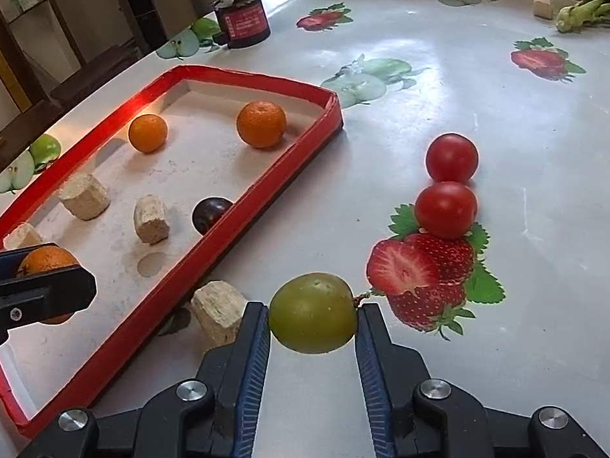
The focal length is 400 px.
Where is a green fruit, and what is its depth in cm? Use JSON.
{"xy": [312, 312], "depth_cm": 11.3}
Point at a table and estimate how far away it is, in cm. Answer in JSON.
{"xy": [526, 168], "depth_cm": 23.3}
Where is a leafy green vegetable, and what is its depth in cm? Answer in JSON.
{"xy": [598, 12], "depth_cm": 33.4}
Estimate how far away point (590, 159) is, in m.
0.225
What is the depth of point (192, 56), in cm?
45.6
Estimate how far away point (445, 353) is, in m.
0.171
